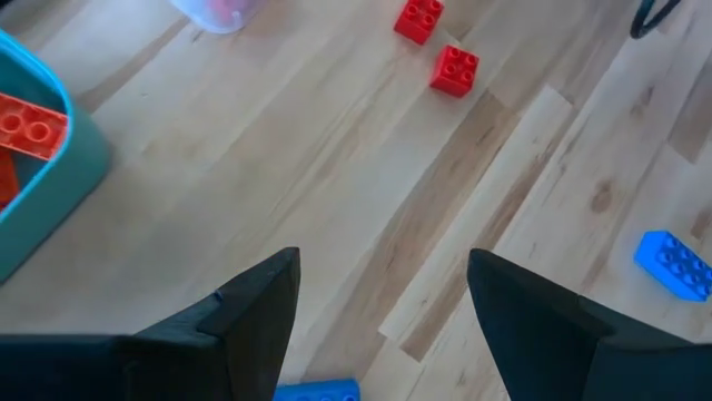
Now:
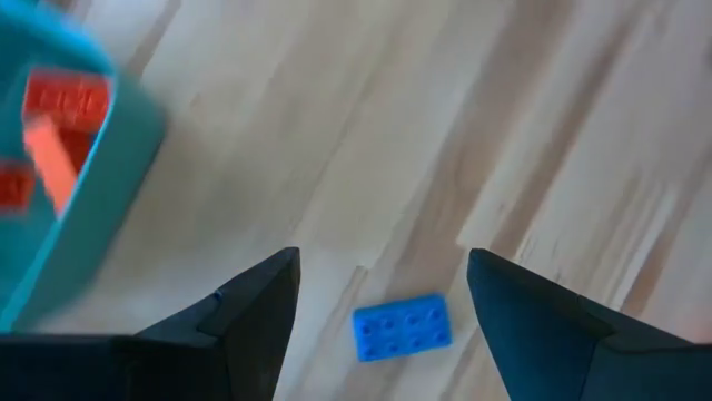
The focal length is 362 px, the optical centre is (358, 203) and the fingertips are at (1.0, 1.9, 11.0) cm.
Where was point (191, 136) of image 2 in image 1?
[136, 181]
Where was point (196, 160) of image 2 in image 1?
[135, 206]
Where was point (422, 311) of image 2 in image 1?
[337, 396]
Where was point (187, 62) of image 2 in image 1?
[148, 111]
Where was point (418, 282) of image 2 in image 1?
[337, 365]
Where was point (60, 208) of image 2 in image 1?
out of view
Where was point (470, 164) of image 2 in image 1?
[403, 256]
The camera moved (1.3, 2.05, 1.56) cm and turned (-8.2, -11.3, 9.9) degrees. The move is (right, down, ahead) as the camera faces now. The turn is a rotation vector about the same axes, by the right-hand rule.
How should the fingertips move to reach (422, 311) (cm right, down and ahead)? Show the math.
In image 1: (337, 396)
Lens distortion: small, but the parallax is too slight for a reliable depth
Estimated depth ≈ 25.7 cm
Right of the camera = (x − centre x) × depth / focal length = (422 − 358) × 25.7 / 362 = 4.5 cm
Down from the camera = (y − centre y) × depth / focal length = (311 − 203) × 25.7 / 362 = 7.7 cm
Offset = (right, down, depth) − fingertips = (4.5, 7.7, 25.7) − (1.0, 1.9, 11.0) = (3.5, 5.8, 14.7) cm
Would the fingertips close on that exact spot? no
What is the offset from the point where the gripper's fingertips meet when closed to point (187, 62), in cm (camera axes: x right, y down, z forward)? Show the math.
In image 1: (148, 111)
Lens distortion: small
Without the rotation = (148, 111) rotated by (8.2, 11.3, -9.9) degrees = (213, 95)
Disparity in y = 95 − 62 = 33 px
Pixels from centre = 95 − 203 = -108 px
Depth = (focal length × move down − pixels from centre × move ahead) / disparity = (362 × 2.05 − (-108) × 1.56) / 33 = (742.1 − (-168.48)) / 33 = 910.58 / 33 = 27.6 cm
Right of the camera ≈ -13.2 cm
Down from the camera ≈ -10.9 cm
Offset = (right, down, depth) − fingertips = (-13.2, -10.9, 27.6) − (1.0, 1.9, 11.0) = (-14.2, -12.8, 16.6) cm
Would the fingertips close on that exact spot? no
